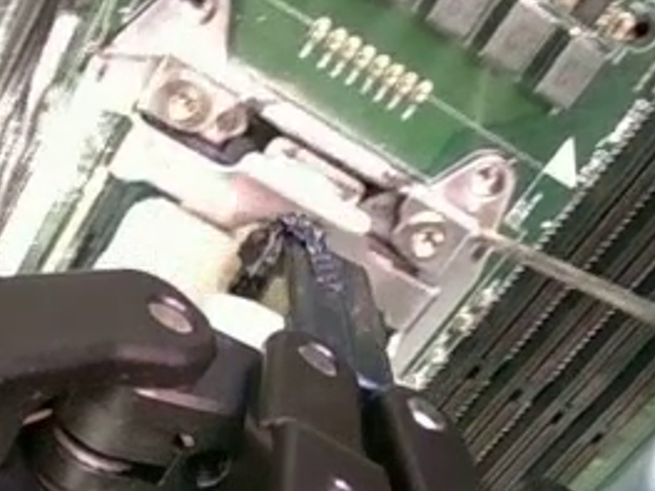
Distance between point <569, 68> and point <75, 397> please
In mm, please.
approx. 94 mm
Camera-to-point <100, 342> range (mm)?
approx. 102 mm
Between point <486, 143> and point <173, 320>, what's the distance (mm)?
approx. 75 mm
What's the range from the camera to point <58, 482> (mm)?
approx. 108 mm
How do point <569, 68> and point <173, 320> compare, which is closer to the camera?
point <173, 320>
